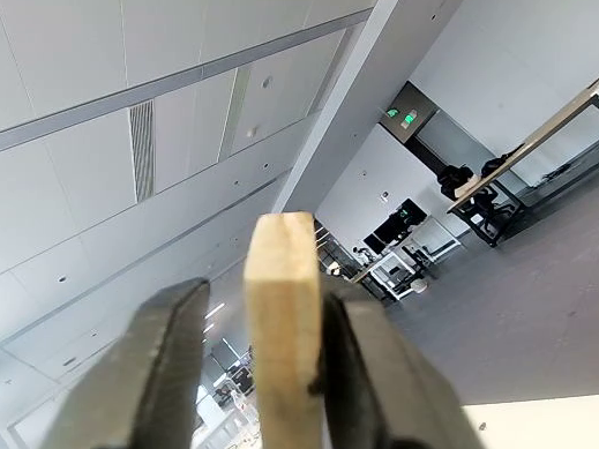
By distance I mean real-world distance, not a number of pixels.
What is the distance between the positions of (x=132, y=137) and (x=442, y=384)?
7.384 ft

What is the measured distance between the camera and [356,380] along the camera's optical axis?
0.210ft

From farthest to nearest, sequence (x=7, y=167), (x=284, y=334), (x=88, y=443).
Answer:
(x=7, y=167), (x=284, y=334), (x=88, y=443)

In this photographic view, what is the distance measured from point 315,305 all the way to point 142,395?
3.6cm

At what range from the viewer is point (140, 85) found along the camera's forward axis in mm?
1822

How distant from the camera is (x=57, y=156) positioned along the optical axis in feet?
5.712

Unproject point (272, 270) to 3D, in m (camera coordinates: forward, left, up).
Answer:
(0.073, 0.006, -0.010)

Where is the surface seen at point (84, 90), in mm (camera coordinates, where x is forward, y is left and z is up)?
(1606, 1007, 628)

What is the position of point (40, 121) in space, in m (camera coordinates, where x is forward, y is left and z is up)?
(1.559, 1.196, 0.477)

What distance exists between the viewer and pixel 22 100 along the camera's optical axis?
1433 mm

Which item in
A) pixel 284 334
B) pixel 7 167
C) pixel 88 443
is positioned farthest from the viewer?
pixel 7 167

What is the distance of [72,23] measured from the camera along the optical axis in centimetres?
138.0

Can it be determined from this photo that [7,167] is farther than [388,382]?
Yes

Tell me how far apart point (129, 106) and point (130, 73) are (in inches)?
7.46

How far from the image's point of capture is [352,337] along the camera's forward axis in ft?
0.225

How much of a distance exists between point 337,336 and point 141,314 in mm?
43

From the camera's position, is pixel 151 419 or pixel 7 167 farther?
pixel 7 167

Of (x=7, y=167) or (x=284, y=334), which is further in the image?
(x=7, y=167)

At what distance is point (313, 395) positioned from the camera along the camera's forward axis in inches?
2.98

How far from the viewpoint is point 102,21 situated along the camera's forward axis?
1.458 metres

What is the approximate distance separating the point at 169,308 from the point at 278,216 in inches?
1.54

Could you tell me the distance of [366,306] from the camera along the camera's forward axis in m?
0.076
